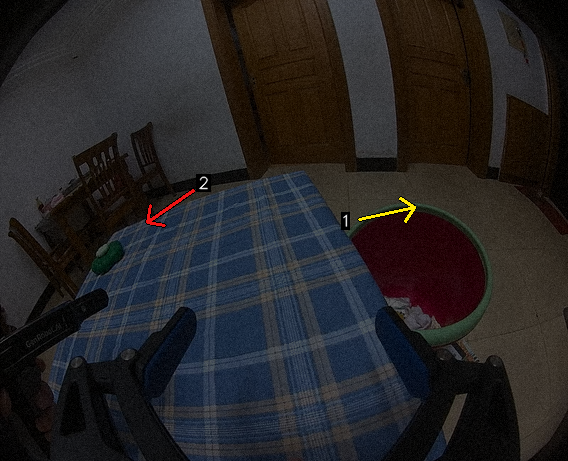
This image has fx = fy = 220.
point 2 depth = 0.48 m
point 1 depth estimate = 0.32 m
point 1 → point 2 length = 0.60 m
